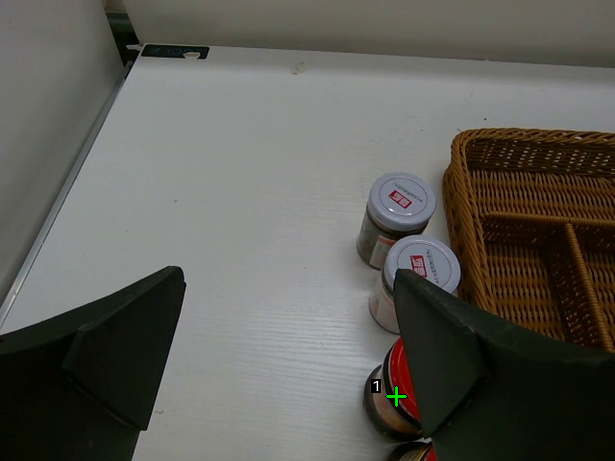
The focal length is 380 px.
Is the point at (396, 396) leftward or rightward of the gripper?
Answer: right
